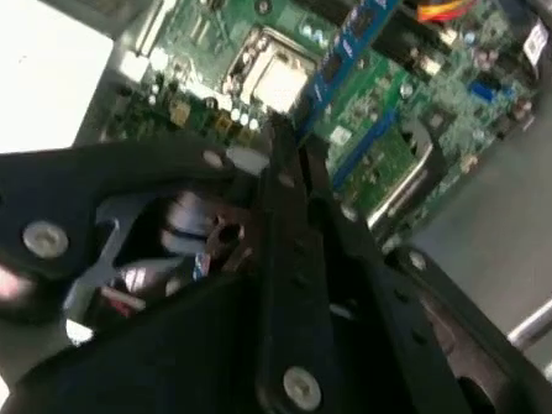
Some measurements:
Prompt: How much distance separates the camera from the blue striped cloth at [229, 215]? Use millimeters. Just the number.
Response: No blue striped cloth visible

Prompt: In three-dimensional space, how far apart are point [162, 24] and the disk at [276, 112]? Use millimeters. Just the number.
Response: Can't see any disk

